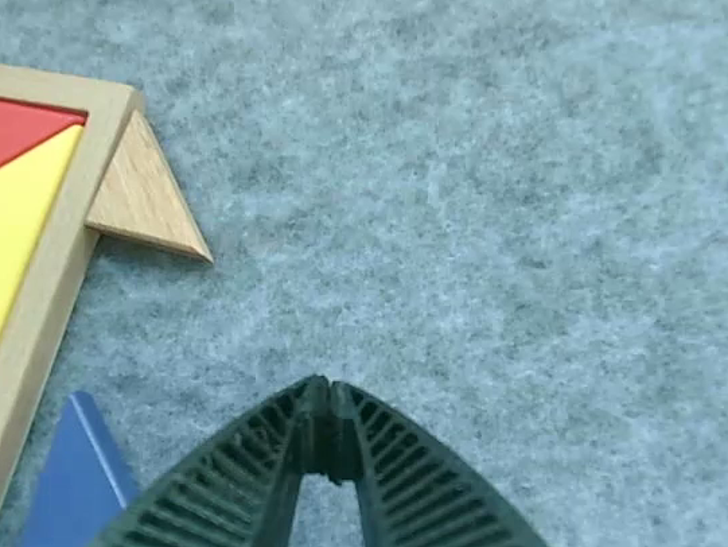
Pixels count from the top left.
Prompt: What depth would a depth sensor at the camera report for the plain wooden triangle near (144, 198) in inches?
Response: approximately 6.1 in

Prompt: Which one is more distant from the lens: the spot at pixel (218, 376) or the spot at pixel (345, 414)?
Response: the spot at pixel (218, 376)

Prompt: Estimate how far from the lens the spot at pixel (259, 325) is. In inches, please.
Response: approximately 6.0 in

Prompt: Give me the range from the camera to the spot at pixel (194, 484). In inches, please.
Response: approximately 3.6 in

